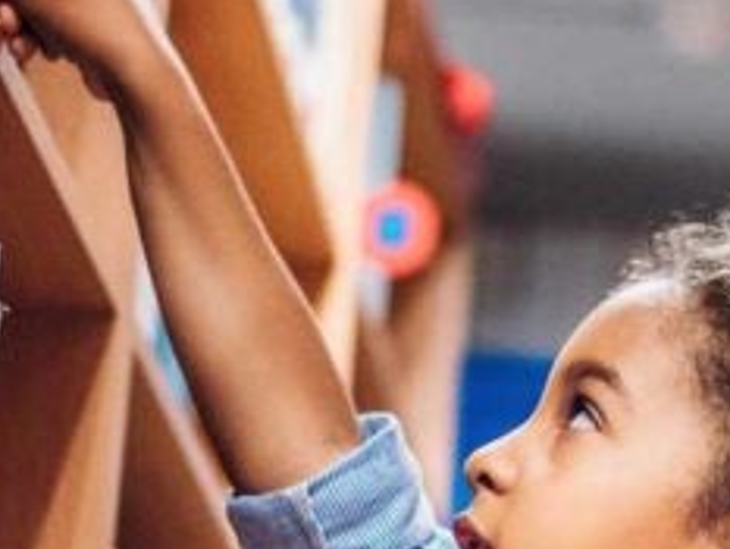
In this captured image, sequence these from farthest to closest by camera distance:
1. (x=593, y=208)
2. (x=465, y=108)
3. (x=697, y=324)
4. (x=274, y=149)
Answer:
(x=593, y=208) → (x=465, y=108) → (x=274, y=149) → (x=697, y=324)

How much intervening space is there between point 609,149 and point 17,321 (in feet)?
11.7

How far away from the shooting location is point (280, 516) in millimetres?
2243

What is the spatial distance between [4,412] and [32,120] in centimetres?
33

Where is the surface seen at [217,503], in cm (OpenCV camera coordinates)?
(-11, 17, 300)

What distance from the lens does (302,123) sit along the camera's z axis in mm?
3307

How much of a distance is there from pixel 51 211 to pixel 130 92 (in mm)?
119

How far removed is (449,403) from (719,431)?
2.66 metres

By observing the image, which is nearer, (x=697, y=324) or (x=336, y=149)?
(x=697, y=324)

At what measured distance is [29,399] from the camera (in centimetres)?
239

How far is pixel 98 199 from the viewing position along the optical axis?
7.75ft

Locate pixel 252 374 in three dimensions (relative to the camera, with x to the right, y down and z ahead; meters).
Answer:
(-0.06, 0.06, 2.24)

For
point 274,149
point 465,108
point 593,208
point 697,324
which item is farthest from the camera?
point 593,208

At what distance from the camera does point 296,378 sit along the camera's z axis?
225 cm

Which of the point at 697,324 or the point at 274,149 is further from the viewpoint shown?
the point at 274,149

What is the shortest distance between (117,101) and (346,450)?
0.27 meters

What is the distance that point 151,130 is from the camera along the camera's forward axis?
2132 mm

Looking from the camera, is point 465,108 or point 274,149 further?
point 465,108

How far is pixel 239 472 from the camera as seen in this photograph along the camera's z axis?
7.43 ft

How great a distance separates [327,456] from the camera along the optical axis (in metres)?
2.27

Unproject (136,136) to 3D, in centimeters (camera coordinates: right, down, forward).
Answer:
(-12, -7, 215)

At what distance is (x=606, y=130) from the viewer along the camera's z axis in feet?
19.1

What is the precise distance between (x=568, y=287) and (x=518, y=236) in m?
0.12
